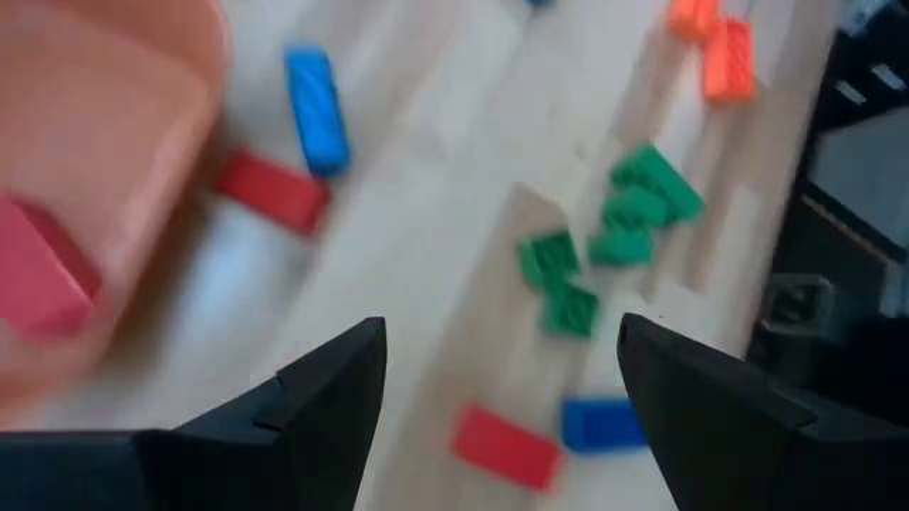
1. how wide the blue block at pixel (310, 83) is?
I'd say 2.3 cm.
2. Tell me if the red block at pixel (493, 444) would slide into a 1 cm opening without touching the sides.
Nope
3. Need the red block at pixel (493, 444)'s length.
That's around 6.4 cm.
4. I'm about to grab the green block at pixel (547, 256). How wide is it?
Looks like 3.6 cm.
5. the depth at the blue block at pixel (310, 83)?
Estimated at 24.8 cm.
6. How long is the blue block at pixel (310, 83) at its longest point?
I'd put the blue block at pixel (310, 83) at 7.0 cm.
